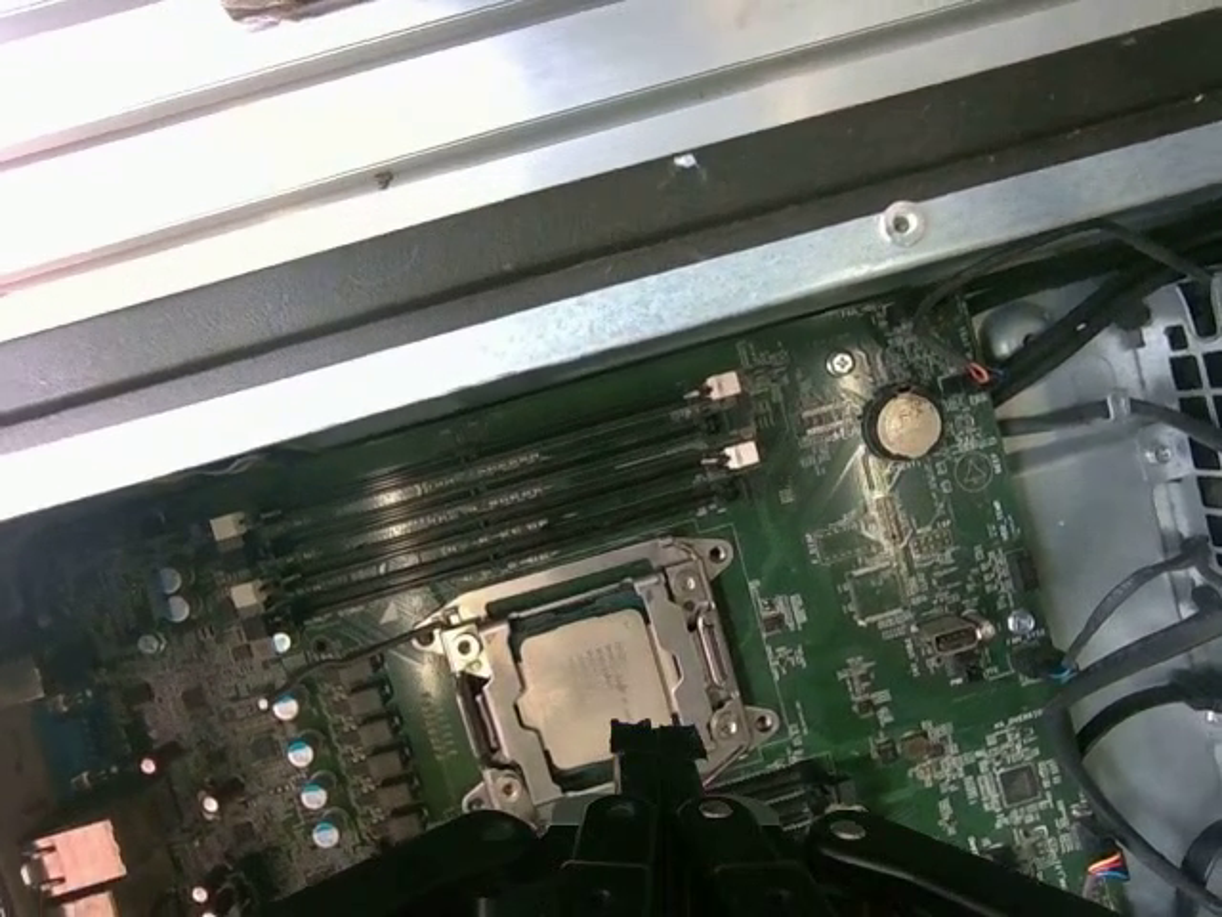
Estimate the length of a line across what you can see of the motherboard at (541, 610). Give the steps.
Real size ≈ 31.5 cm
Edge pixels: (22, 625), (1037, 596)
Size in pixels = √((1037 − 22)² + (625 − 596)²) = 1015 px
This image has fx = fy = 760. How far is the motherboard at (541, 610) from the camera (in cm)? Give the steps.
Distance from the camera = focal length × real size ÷ size in pixels = 760 × 31.5 ÷ 1015 = 23.6 cm
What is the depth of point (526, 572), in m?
0.24
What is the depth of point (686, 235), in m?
0.09
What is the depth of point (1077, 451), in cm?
25.6
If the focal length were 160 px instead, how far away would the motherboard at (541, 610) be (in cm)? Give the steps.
Distance from the camera = focal length × real size ÷ size in pixels = 160 × 31.5 ÷ 1015 = 5.0 cm
